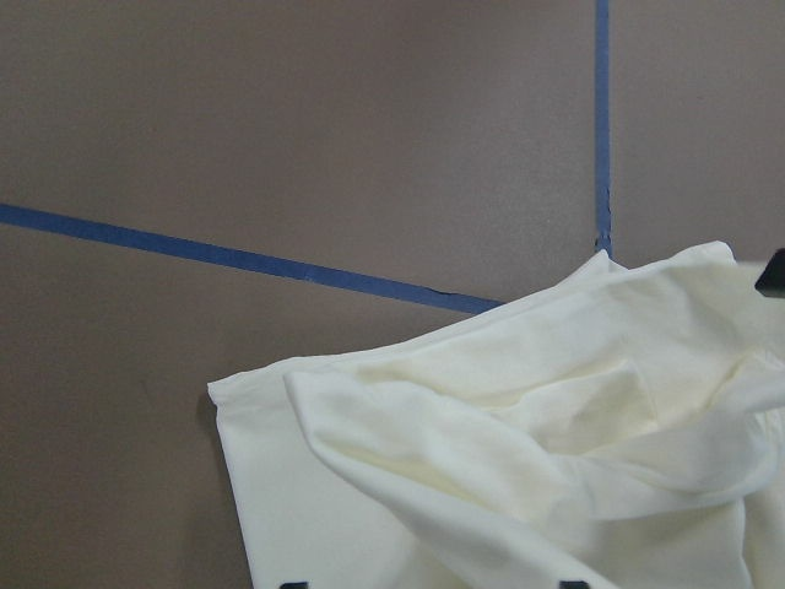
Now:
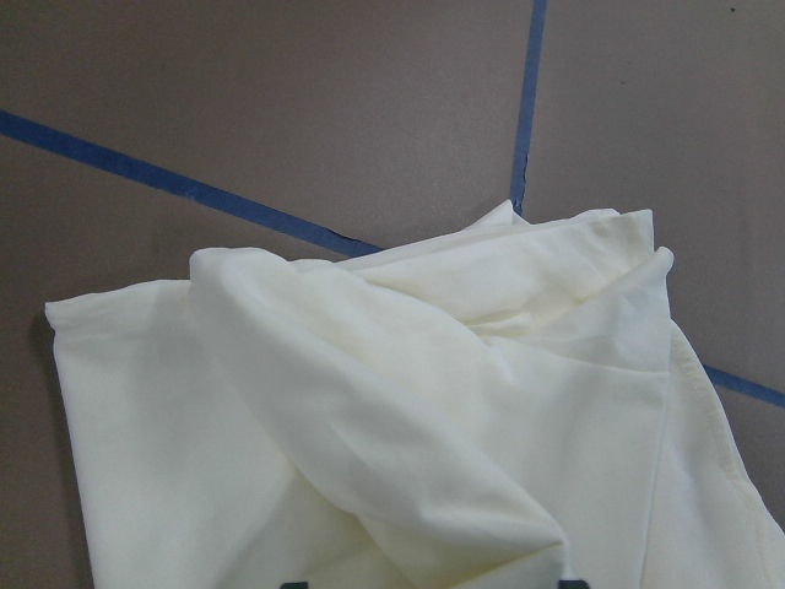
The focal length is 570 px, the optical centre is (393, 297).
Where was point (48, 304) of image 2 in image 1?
[209, 384]
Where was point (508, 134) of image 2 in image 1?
[586, 171]
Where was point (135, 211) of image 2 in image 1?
[267, 298]
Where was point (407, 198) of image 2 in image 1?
[497, 248]
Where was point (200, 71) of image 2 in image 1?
[304, 172]
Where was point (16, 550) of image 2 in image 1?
out of view
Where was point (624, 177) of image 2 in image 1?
[716, 189]
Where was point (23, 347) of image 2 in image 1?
[195, 422]
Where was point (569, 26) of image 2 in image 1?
[634, 55]
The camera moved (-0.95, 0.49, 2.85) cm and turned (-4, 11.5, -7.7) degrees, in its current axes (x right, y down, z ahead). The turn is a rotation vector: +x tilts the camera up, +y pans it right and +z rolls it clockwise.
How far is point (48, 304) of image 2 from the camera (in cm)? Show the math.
Match in image 1: (209, 384)
Lens distortion: small
Corrected for the turn = (209, 384) rotated by (4, -11.5, 7.7) degrees = (66, 314)
Shift in x = 66 - 48 = 18 px
Pixels from centre = 66 - 393 = -327 px
Depth = (focal length * move right - pixels from centre * move ahead) / shift = (570 * (-0.95) - (-327) * 2.85) / 18 = (-541.5 - (-931.95)) / 18 = 390.45 / 18 = 21.7 cm
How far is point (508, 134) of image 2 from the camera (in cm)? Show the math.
Match in image 1: (586, 171)
Lens distortion: small
Corrected for the turn = (586, 171) rotated by (4, -11.5, 7.7) degrees = (484, 155)
Shift in x = 484 - 508 = -24 px
Pixels from centre = 484 - 393 = 91 px
Depth = (focal length * move right - pixels from centre * move ahead) / shift = (570 * (-0.95) - 91 * 2.85) / (-24) = (-541.5 - 259.35) / (-24) = -800.85 / (-24) = 33.4 cm
